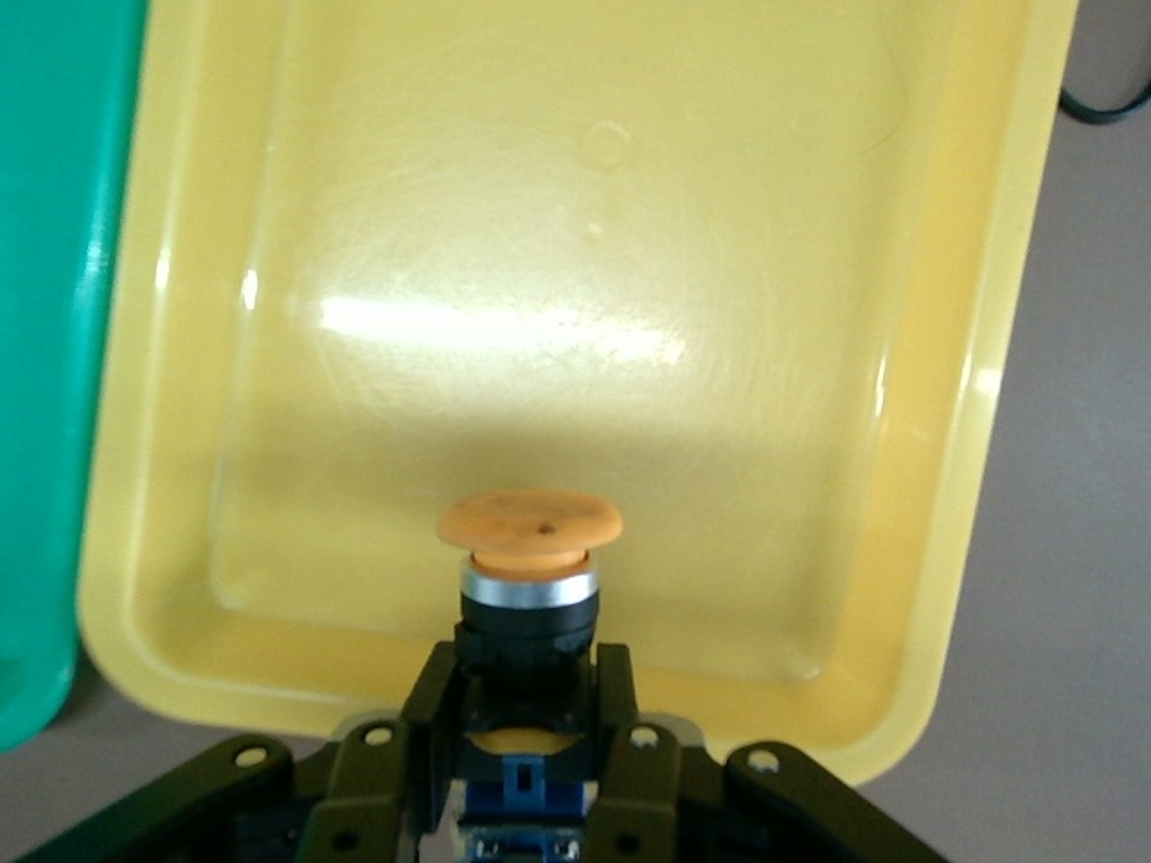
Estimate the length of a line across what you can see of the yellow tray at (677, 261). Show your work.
Real span ≈ 26.6 cm
Opposite edges: (113, 318), (996, 393)
Span in the image = √((996 - 113)² + (393 - 318)²) = 886 px
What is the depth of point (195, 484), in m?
0.218
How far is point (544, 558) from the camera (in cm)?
14.4
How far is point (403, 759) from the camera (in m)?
0.111
